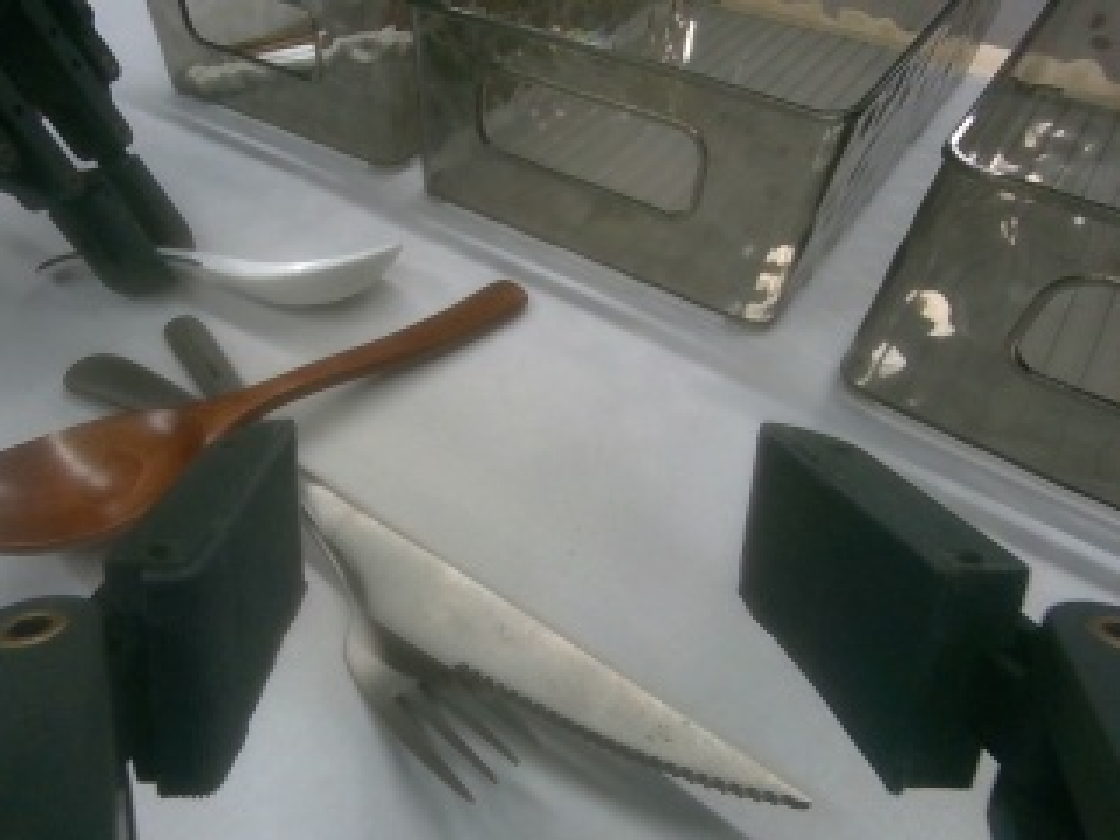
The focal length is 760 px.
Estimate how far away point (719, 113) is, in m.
0.21
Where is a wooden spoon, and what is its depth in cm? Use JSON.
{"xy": [61, 491], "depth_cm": 17.8}
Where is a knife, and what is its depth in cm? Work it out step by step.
Pixel: (432, 603)
Endpoints: (520, 701), (559, 639)
Size in pixels = √((559 - 520)² + (701 - 639)²) = 73 px
Physical size ≈ 1.6 cm
Distance = focal length · physical size / size in pixels = 760 · 1.6 / 73 = 16.7 cm
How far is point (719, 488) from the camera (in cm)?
21.3
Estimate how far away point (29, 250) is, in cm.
29.5
